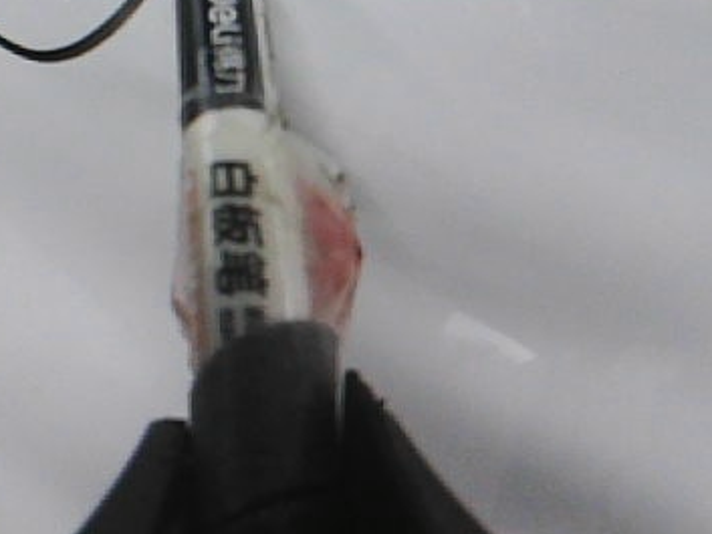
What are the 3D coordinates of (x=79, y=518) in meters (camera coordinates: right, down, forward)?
(-0.082, 0.075, 0.294)

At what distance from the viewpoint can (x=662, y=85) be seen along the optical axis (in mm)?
155

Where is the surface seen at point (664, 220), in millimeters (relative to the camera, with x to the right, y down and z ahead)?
(49, -8, 167)

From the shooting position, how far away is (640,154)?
162 millimetres

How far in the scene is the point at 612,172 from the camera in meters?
0.166

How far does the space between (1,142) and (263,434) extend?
0.496 feet

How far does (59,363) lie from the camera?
0.855 feet

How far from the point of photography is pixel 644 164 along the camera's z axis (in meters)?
0.163

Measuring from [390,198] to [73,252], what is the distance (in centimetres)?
8.9

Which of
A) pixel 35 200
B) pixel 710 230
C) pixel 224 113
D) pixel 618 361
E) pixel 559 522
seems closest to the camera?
pixel 224 113

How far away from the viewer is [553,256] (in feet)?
0.587

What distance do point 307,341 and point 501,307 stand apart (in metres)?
0.079

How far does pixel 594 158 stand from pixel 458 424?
0.069 meters

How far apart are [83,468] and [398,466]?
7.98 inches

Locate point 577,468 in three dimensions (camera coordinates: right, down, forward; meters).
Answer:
(0.043, 0.039, 0.202)

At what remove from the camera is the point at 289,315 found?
0.387 feet

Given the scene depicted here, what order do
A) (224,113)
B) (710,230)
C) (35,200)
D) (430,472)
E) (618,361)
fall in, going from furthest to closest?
(35,200) → (618,361) → (710,230) → (224,113) → (430,472)

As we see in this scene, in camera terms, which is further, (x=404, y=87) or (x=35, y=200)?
(x=35, y=200)

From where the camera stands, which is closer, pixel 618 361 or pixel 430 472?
pixel 430 472

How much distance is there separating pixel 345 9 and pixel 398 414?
88 mm

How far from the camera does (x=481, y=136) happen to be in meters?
0.173

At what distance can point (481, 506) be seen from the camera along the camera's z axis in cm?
21.8

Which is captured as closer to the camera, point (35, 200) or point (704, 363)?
point (704, 363)
